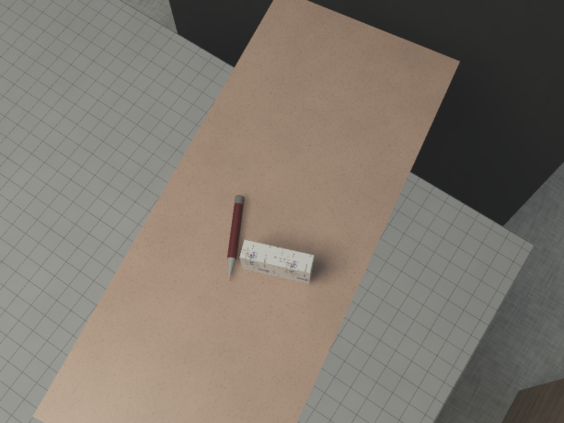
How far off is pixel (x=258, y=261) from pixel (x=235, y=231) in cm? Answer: 7.7
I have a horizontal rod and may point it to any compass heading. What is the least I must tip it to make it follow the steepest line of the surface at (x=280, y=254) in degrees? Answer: 0
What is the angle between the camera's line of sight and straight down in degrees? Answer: 20
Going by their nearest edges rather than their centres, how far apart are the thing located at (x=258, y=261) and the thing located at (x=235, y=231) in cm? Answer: 1.0
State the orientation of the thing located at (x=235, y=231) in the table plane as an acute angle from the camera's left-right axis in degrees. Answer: 84
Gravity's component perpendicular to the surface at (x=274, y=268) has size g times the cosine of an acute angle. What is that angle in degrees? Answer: 89
